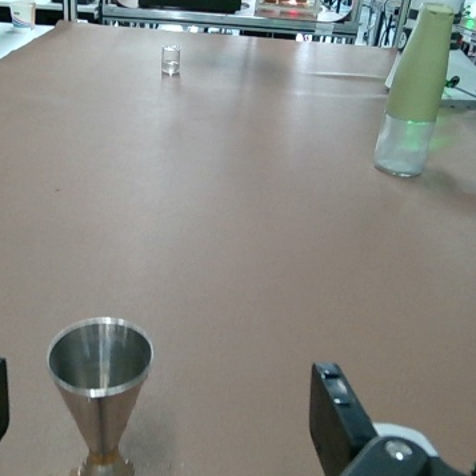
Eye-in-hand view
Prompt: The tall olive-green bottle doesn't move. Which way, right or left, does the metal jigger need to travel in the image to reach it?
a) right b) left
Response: a

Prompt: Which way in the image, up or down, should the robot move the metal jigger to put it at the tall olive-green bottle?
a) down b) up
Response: b

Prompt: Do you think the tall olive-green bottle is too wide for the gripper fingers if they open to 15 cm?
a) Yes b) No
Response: b

